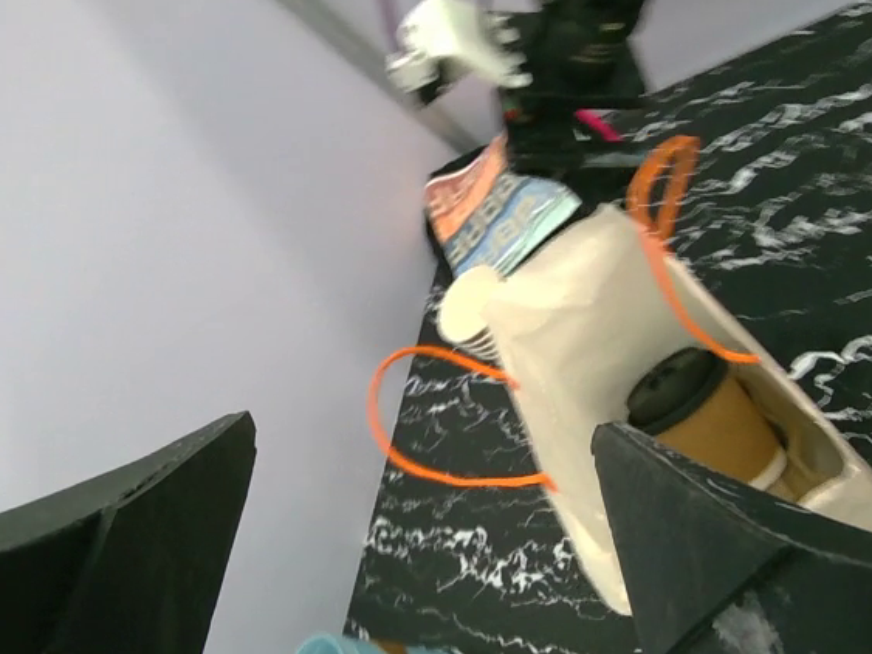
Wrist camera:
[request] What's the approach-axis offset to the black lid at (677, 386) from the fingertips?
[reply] The approach depth from the fingertips to the black lid at (677, 386) is about 18.6cm.
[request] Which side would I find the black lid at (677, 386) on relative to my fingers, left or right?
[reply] Measured against the claw, the black lid at (677, 386) lies right.
